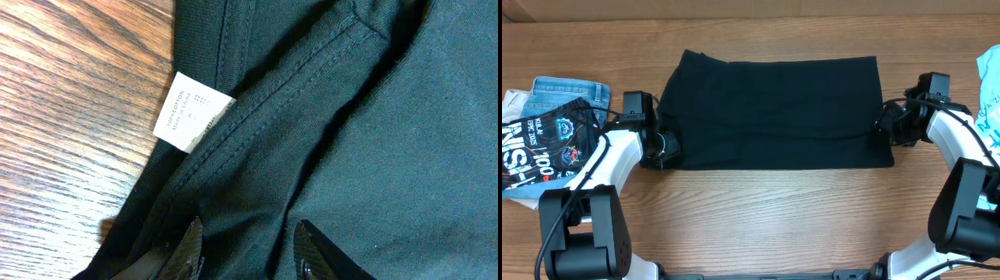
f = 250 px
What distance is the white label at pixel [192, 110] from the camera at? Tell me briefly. It's about 9.8 cm away.
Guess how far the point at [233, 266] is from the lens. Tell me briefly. About 11.5 cm from the camera.
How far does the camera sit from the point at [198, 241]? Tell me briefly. The point at [198, 241] sits about 9.3 cm away.
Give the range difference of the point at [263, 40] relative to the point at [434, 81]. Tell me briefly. Around -2.1 cm, I think.
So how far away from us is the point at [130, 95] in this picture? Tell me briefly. Around 9.7 cm.
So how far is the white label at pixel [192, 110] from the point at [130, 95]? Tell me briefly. Straight line: 2.4 cm.
